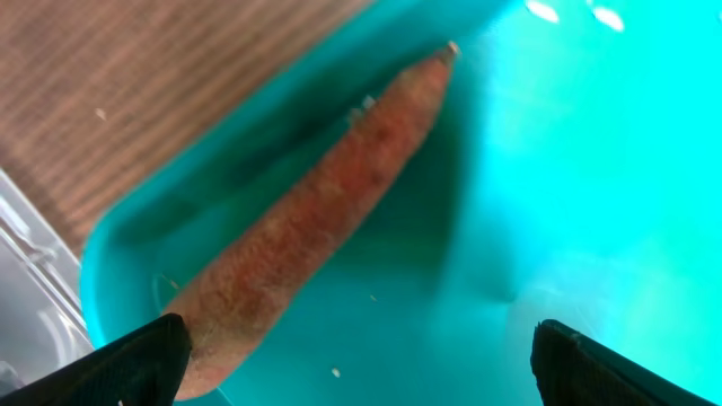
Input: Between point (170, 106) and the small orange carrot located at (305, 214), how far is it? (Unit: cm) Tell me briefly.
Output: roughly 5.3 cm
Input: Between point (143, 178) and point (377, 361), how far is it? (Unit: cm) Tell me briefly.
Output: roughly 9.7 cm
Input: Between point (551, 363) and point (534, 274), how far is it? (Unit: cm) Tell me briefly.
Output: roughly 2.7 cm
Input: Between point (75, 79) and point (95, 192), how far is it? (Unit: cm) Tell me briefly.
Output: roughly 3.5 cm
